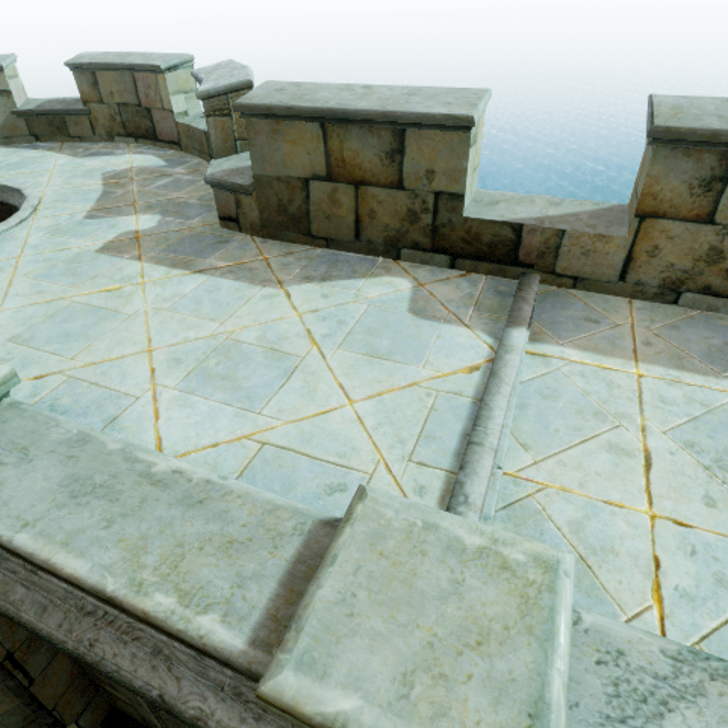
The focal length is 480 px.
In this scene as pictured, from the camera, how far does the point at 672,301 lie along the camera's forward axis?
13.8 ft

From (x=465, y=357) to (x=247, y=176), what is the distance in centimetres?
331

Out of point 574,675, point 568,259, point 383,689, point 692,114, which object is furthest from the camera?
point 568,259

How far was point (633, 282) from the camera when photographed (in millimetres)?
4224

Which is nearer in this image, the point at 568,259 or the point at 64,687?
the point at 568,259

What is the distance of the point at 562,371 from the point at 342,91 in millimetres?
3307

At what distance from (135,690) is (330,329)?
262cm

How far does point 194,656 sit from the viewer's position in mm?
2700

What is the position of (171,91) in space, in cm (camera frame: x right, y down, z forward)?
(-337, -478, 809)

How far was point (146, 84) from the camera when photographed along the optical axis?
824 centimetres

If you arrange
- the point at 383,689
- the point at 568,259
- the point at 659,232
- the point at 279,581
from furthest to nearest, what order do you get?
the point at 568,259 > the point at 659,232 > the point at 279,581 > the point at 383,689

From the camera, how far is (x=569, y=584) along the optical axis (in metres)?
1.97

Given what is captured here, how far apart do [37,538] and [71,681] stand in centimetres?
385

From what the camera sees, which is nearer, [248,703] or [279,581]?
[279,581]

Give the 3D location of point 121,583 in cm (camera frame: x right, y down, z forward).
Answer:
(-108, 97, 224)

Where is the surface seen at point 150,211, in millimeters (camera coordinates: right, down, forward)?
(-2849, -2054, 6298)

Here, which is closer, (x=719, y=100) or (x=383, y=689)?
(x=383, y=689)

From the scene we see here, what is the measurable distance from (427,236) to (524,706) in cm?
387

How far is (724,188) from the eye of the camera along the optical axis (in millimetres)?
3555

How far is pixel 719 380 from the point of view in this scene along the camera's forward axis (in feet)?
11.3

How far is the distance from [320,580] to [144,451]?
1.42 meters

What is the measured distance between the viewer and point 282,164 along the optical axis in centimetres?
485

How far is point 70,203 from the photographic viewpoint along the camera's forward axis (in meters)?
6.60
